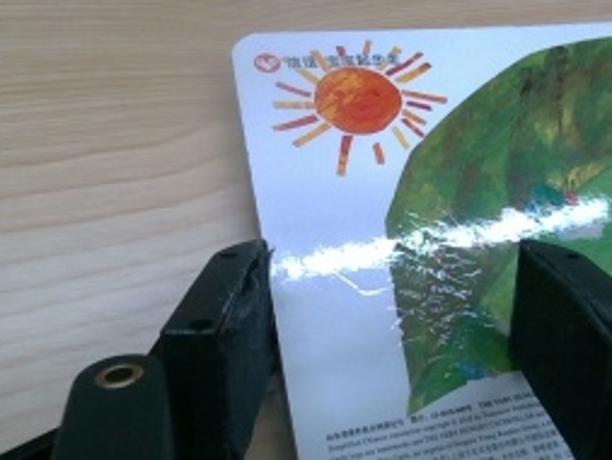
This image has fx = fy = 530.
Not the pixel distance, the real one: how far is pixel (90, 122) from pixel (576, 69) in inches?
5.4
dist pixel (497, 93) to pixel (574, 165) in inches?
1.1
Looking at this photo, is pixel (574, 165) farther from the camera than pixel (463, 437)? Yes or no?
Yes
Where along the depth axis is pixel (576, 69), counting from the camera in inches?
6.0
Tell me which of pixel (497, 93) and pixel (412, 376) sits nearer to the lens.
pixel (412, 376)
